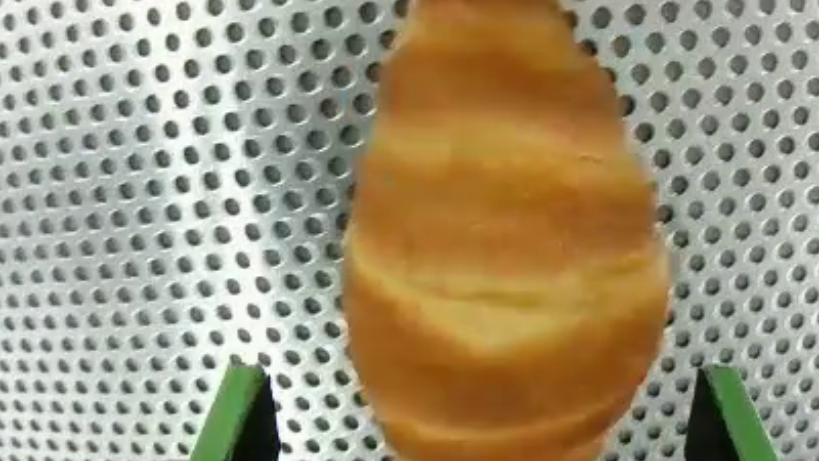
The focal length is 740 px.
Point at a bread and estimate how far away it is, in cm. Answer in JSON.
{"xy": [502, 277], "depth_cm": 13.0}
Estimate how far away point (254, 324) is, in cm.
18.4
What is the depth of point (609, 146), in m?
0.138
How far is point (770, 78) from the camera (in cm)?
17.0
